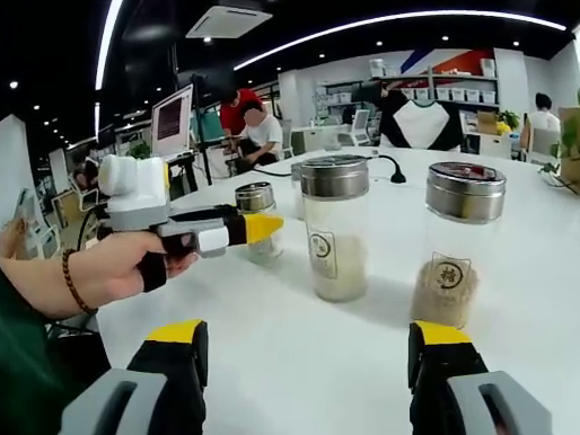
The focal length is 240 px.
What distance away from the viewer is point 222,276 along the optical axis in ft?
0.874

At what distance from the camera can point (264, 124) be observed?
2302mm

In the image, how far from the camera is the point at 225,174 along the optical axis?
2399 mm

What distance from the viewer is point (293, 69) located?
17.216 feet

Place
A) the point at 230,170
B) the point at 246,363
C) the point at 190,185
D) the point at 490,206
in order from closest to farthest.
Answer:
1. the point at 490,206
2. the point at 246,363
3. the point at 190,185
4. the point at 230,170

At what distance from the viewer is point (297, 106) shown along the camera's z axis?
5677mm

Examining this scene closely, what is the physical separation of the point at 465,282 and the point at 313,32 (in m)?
4.649

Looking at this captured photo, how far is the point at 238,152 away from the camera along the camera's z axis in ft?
8.192

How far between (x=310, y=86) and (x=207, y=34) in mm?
3460

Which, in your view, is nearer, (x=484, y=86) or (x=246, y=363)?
(x=246, y=363)

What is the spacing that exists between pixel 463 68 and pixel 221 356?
5.493m

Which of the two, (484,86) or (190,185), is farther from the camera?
(484,86)

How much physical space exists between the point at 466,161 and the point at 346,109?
15.851ft

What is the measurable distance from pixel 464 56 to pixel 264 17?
12.777 ft

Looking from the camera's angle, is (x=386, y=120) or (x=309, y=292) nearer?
(x=309, y=292)

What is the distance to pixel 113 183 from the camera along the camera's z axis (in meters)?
0.164

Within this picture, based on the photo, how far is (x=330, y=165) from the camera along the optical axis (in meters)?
0.165

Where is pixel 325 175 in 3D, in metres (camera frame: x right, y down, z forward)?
(0.024, -0.029, 0.162)

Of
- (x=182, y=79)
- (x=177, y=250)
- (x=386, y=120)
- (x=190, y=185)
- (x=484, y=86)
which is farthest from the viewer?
(x=484, y=86)

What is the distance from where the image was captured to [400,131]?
44.41 inches

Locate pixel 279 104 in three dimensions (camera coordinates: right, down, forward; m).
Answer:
(-0.324, -3.010, 5.830)

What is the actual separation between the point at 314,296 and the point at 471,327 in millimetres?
146

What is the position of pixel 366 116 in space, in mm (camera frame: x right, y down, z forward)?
(1084, -1475, 3114)
